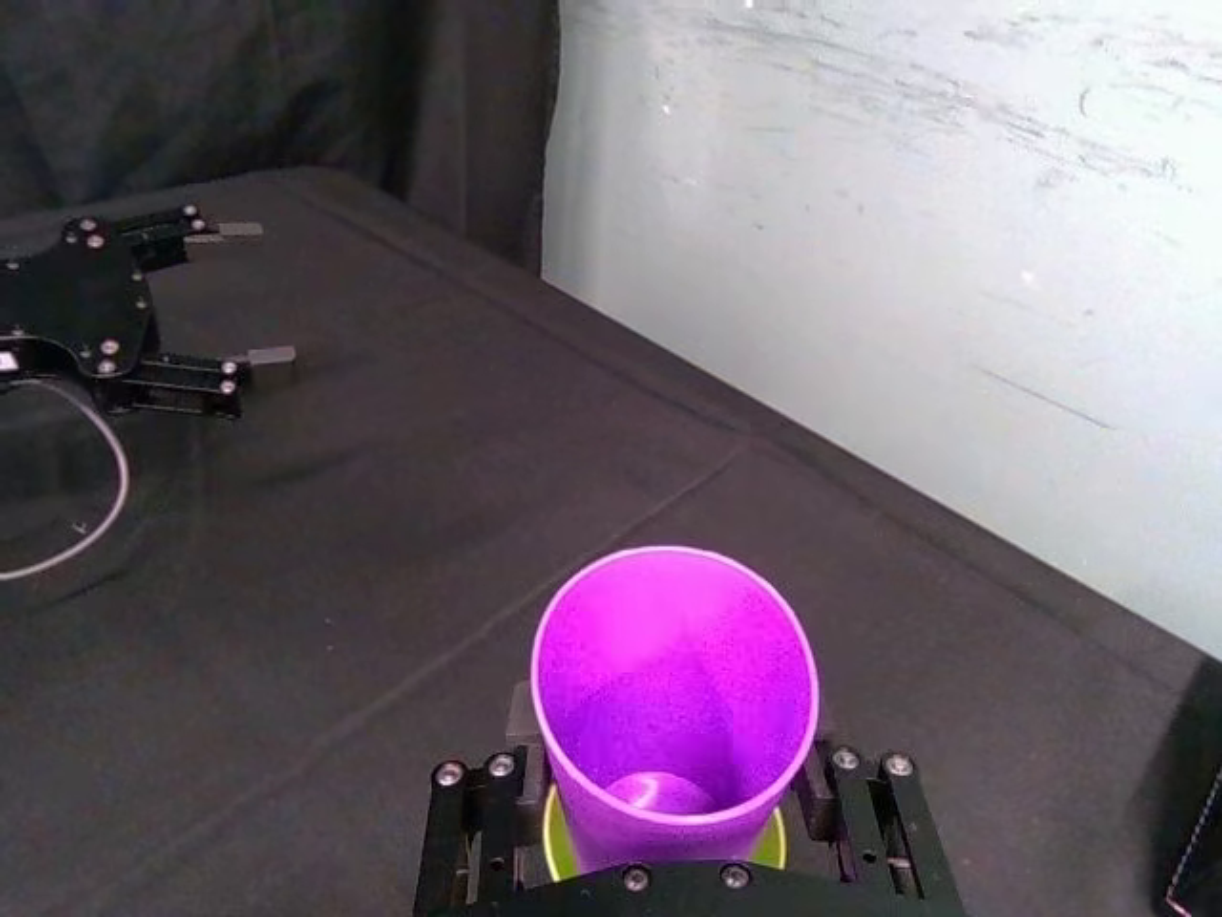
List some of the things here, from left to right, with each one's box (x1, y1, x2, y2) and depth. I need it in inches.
- black fabric object: [0, 0, 558, 271], 31.5 in
- black fabric object: [0, 170, 1222, 917], 12.0 in

